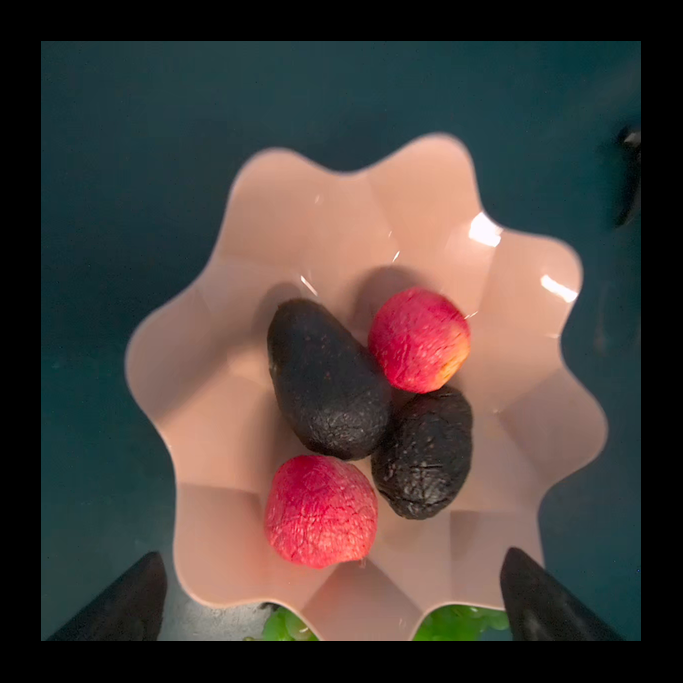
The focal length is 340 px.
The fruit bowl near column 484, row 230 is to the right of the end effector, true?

yes

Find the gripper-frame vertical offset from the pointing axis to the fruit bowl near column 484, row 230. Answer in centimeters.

up by 6.2

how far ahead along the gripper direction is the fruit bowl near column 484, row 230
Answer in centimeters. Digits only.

14.3

